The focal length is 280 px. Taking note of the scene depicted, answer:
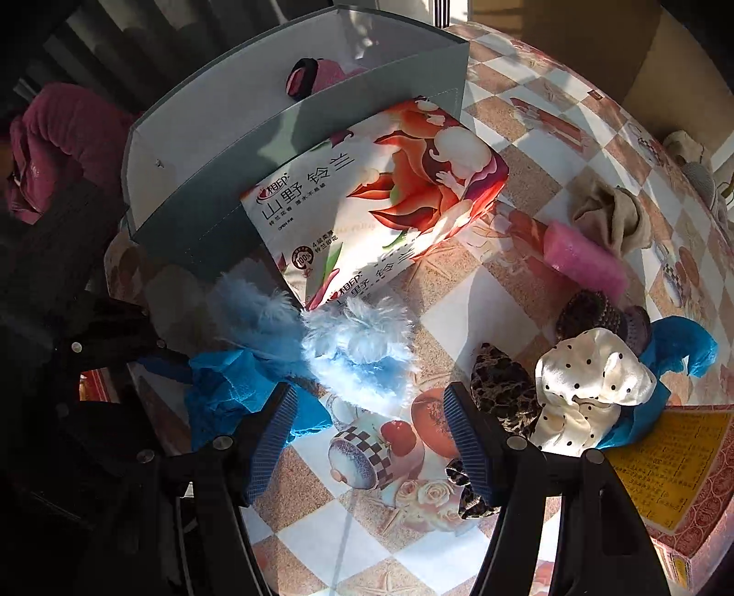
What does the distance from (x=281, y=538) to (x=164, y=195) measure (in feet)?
1.081

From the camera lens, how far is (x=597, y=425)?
108 mm

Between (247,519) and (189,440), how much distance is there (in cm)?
8.0

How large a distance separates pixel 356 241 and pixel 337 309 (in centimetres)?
3.9

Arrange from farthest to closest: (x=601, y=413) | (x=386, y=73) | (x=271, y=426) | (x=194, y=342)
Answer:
(x=194, y=342) → (x=386, y=73) → (x=601, y=413) → (x=271, y=426)

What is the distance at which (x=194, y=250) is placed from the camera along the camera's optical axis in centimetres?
17.6

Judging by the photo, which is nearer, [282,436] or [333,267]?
[282,436]

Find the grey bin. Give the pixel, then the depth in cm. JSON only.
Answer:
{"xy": [293, 110], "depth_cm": 13.1}

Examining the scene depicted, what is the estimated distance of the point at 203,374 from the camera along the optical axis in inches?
5.73

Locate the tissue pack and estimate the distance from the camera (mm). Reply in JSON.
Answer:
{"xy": [367, 206], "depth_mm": 142}

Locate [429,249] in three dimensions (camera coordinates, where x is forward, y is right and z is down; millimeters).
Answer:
(186, 40, -43)

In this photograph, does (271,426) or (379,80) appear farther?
(379,80)

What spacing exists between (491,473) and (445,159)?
0.509ft

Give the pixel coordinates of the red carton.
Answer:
(678,477)

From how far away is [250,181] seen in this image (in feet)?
0.526

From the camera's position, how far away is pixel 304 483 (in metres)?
0.174

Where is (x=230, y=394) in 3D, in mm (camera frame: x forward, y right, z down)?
(131, -73, 42)

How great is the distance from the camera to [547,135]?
0.211 metres

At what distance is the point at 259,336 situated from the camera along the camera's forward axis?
0.520 feet

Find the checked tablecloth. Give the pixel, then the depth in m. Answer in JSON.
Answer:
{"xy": [330, 532], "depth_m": 0.162}

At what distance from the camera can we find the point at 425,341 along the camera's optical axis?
0.188 meters
